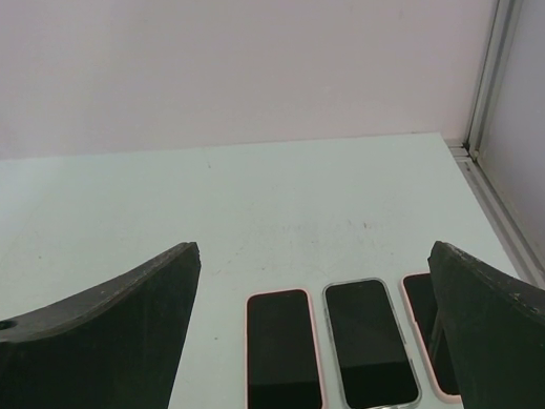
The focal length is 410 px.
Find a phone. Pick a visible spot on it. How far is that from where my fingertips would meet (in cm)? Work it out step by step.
Where the fingertips would meet: at (313, 251), depth ≈ 14.9 cm
Phone: at (380, 385), depth ≈ 38.9 cm
Ahead = object depth − fingertip depth = 38.9 − 14.9 = 24.0 cm
Right of the fingertips ≈ 6.2 cm
Down from the fingertips ≈ 15.5 cm
Distance = √(ahead² + right² + down²) = √(24.0² + 6.2² + 15.5²) = 29.2 cm
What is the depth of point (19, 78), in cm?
63.9
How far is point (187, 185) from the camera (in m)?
0.650
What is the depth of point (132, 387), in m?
0.098
